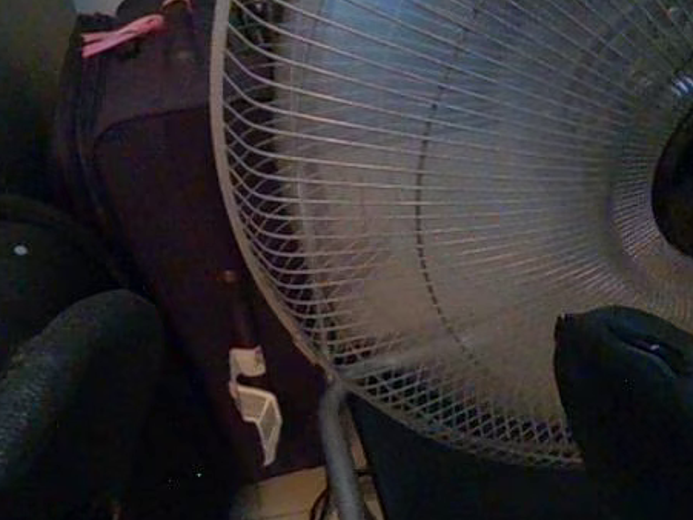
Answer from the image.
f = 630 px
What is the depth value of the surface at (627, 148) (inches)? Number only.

10.6

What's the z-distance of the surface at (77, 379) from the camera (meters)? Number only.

0.070

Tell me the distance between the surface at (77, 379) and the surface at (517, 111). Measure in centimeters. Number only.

23.3

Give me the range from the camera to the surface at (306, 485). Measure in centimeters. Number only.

89.4

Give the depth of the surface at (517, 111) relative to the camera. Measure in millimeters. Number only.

266

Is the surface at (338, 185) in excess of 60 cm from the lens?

nope

